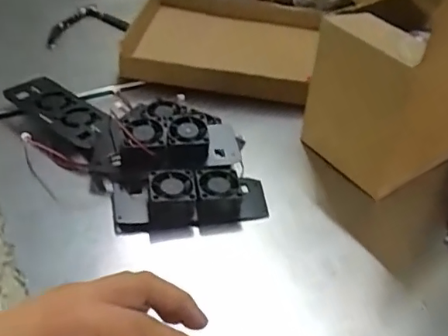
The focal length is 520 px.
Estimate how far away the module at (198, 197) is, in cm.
48.9
